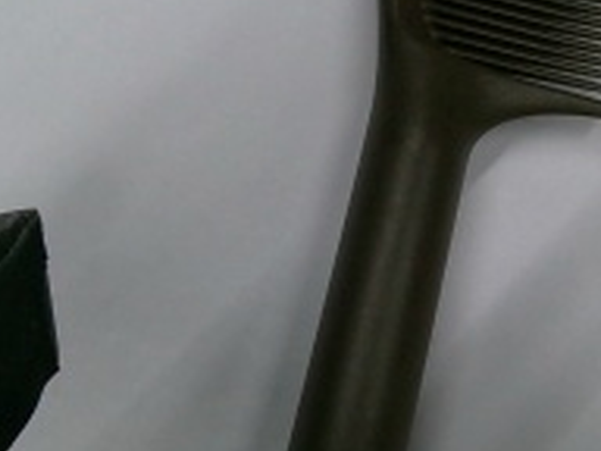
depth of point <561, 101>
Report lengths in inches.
4.8
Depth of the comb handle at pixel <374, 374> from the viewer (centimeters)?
10.7
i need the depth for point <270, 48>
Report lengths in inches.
5.2
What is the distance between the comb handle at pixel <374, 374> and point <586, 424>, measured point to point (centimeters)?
3.9
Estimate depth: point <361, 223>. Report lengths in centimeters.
11.3
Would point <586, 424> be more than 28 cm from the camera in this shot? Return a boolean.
False
